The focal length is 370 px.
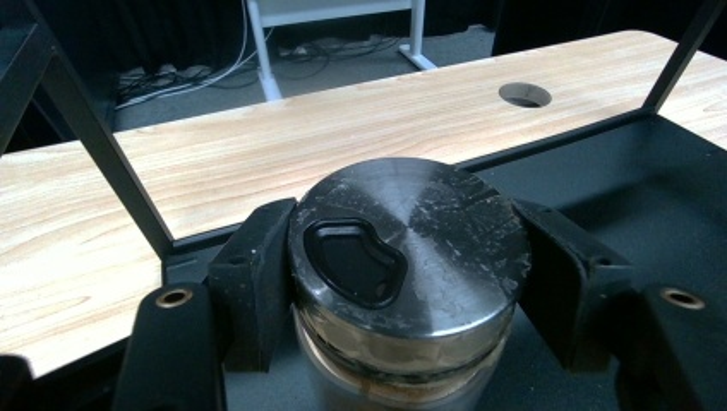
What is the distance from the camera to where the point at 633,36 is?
1.506 feet

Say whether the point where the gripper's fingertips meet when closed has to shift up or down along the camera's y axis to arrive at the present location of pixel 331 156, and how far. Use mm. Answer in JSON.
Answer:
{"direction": "up", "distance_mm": 45}

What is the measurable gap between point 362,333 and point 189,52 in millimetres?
2043

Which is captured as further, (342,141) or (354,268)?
(342,141)

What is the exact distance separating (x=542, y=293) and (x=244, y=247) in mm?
64

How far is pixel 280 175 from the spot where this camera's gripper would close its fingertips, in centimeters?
17.0

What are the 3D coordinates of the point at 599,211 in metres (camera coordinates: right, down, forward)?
(0.147, 0.003, 0.231)

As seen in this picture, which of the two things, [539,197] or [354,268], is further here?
[539,197]

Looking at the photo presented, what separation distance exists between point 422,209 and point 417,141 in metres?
0.216

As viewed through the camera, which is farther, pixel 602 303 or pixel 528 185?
pixel 528 185

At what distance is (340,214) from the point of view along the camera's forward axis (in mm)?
87

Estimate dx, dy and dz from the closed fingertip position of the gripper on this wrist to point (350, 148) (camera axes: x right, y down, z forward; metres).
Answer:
(-0.019, -0.052, 0.174)

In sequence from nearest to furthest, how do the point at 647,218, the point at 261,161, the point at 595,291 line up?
the point at 595,291 < the point at 647,218 < the point at 261,161

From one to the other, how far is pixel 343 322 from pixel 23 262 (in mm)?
269

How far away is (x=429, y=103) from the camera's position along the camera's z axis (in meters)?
0.338

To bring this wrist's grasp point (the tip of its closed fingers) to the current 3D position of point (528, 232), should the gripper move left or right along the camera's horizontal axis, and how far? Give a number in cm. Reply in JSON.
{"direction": "right", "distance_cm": 2.9}

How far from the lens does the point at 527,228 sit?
0.285 ft

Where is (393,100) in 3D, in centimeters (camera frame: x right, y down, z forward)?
(2.8, -9.8, 34.4)

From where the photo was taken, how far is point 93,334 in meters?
0.199

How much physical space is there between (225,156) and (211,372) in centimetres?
25.7

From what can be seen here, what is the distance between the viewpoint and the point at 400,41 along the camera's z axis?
2112 mm

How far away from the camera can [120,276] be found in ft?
0.742

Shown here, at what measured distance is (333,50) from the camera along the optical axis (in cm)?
203.8

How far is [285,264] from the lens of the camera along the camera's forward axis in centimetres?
8.6

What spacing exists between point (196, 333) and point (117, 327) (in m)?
0.185

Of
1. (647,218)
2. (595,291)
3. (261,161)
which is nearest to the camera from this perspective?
(595,291)

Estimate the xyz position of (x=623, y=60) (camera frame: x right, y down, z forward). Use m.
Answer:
(0.284, -0.159, 0.404)
